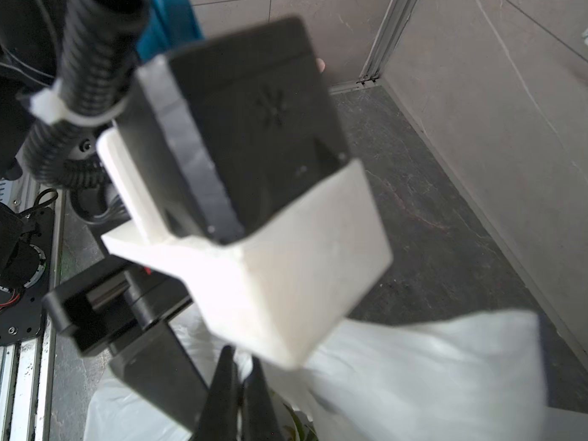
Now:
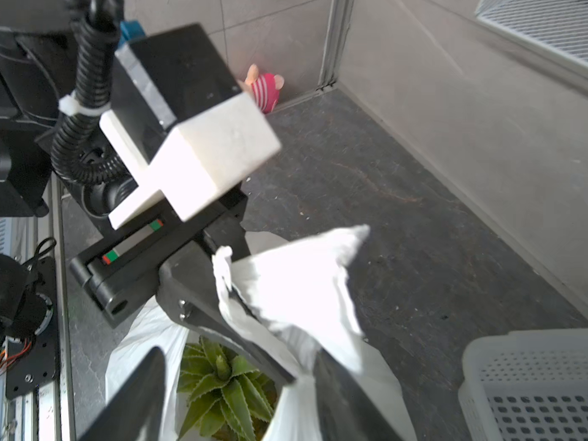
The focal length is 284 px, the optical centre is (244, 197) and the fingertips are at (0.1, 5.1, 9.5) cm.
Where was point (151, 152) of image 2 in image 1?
[179, 229]
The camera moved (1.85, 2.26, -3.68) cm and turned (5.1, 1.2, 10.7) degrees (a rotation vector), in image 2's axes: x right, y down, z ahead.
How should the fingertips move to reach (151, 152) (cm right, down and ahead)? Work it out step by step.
Match in image 1: (179, 229)
Lens distortion: small
Corrected for the turn = (179, 229) rotated by (-5.1, -1.2, -10.7) degrees = (181, 267)
Shift in y = 267 - 152 = 115 px
Pixels from centre = 267 - 197 = 70 px
Depth = (focal length × move down - pixels from centre × move ahead) / shift = (284 × 2.26 - 70 × (-3.68)) / 115 = (641.84 - (-257.6)) / 115 = 899.44 / 115 = 7.8 cm
Right of the camera = (x - centre x) × depth / focal length = (151 - 244) × 7.8 / 284 = -2.6 cm
Down from the camera = (y - centre y) × depth / focal length = (152 - 197) × 7.8 / 284 = -1.2 cm
Offset = (right, down, depth) - fingertips = (-2.6, -1.2, 7.8) - (0.1, 5.1, 9.5) = (-2.7, -6.3, -1.7) cm
If I closed now, would that point be between the fingertips? no
